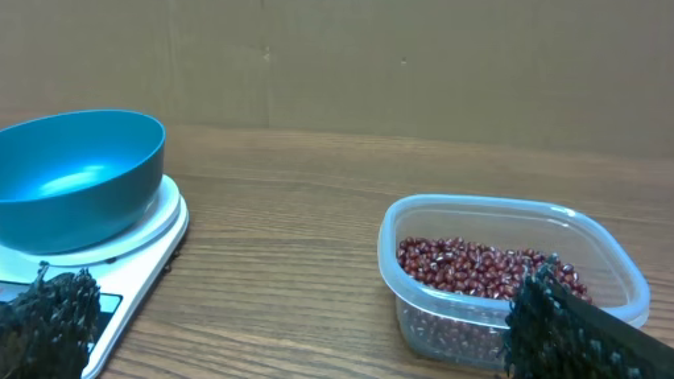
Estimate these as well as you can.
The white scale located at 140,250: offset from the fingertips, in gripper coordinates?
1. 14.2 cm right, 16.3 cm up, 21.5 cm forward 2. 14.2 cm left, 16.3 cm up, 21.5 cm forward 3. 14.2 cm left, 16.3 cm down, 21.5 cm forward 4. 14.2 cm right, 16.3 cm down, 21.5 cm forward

3

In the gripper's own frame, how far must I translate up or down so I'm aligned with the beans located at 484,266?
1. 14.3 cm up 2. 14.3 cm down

2

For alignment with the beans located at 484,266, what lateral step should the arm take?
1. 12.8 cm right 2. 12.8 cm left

1

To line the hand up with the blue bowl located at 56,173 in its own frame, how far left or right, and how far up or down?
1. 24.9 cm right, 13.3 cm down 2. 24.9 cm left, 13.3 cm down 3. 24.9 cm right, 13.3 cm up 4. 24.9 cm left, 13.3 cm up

2

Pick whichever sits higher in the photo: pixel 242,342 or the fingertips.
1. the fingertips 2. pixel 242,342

1

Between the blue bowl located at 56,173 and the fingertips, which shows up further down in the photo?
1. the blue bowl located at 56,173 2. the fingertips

2

